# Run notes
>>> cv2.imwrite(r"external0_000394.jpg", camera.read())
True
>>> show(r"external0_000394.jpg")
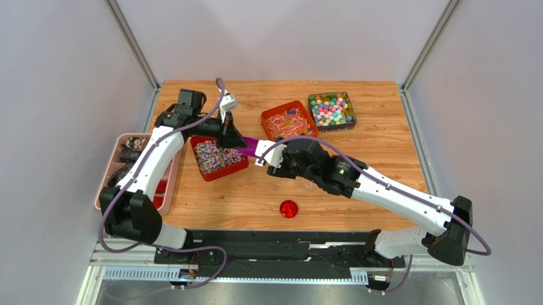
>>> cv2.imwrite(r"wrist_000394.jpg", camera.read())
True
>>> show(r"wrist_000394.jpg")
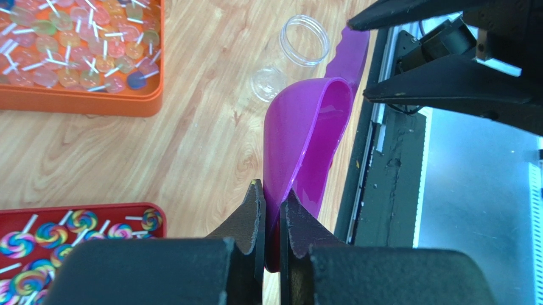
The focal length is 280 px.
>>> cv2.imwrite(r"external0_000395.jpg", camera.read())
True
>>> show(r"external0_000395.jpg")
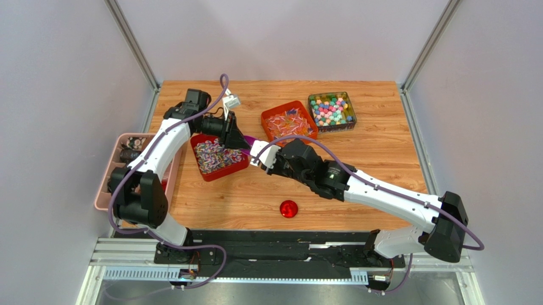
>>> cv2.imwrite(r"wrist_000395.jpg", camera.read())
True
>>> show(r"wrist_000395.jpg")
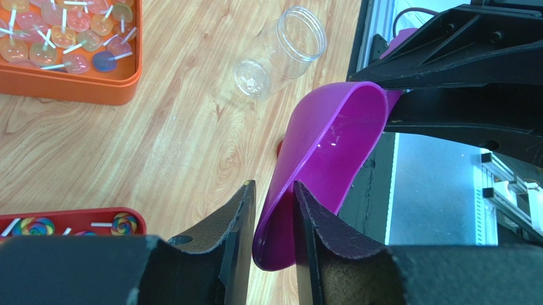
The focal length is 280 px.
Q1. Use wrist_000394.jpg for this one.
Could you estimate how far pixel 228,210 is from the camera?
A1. 14.5 inches

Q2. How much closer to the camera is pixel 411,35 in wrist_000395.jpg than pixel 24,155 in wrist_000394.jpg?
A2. 4.8 inches

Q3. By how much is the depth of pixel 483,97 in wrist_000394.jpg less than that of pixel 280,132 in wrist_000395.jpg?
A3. 10.1 inches

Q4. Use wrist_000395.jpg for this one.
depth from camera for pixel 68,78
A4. 9.4 inches

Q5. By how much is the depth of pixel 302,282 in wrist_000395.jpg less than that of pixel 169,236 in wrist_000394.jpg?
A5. 9.3 inches

